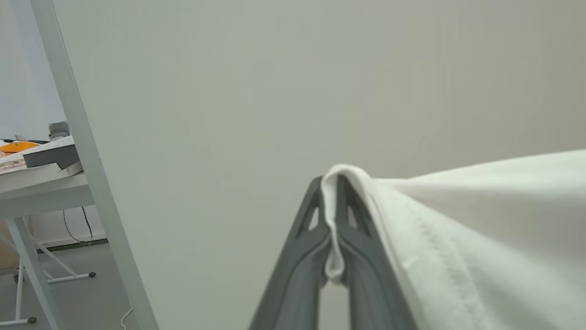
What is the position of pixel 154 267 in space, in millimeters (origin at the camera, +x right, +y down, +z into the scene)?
(-155, 115, 387)

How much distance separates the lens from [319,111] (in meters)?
0.31

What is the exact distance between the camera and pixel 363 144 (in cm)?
31.3

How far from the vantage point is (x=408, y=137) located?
0.31 metres

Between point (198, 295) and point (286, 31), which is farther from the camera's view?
point (198, 295)

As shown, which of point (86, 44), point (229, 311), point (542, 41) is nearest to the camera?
point (542, 41)

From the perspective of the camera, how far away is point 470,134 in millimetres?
300

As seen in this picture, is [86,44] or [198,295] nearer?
[86,44]

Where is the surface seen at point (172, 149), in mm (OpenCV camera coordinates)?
(-117, -15, 335)

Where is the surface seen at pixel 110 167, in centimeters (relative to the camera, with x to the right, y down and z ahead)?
(-18.2, 0.2, 34.8)

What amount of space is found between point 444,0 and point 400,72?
0.226 feet

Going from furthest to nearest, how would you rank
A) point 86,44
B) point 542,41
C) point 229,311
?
1. point 229,311
2. point 86,44
3. point 542,41

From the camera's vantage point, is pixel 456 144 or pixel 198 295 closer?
pixel 456 144

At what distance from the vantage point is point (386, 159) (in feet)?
1.03

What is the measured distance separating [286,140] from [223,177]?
2.98 inches

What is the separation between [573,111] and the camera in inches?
11.17

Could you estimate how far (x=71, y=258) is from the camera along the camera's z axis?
97.60 inches

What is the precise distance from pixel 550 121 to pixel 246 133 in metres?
0.28

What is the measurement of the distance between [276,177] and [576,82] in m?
0.29

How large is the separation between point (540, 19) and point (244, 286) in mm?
388

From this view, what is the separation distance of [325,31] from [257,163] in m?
0.14

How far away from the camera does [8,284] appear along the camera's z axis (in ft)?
6.62

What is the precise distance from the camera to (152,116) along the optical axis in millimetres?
325
